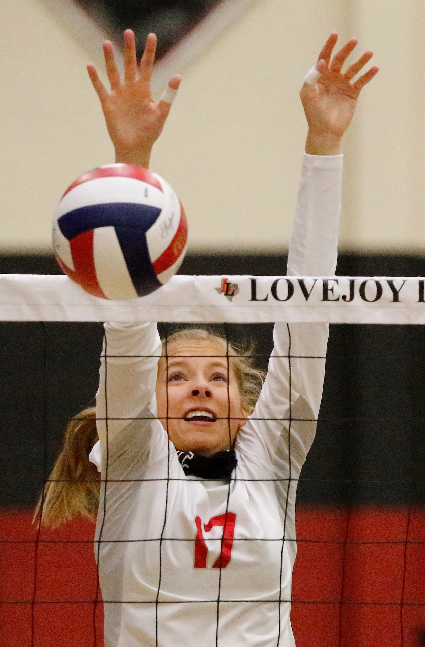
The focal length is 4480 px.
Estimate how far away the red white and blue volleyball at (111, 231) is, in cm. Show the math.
Opposite edges: (119, 163), (119, 299)
Physical span ≈ 22.9 cm
Span in the image = 299 − 163 = 136 px
Depth = focal length × physical span ÷ span in the image = 4480 × 22.9 ÷ 136 = 754.4 cm
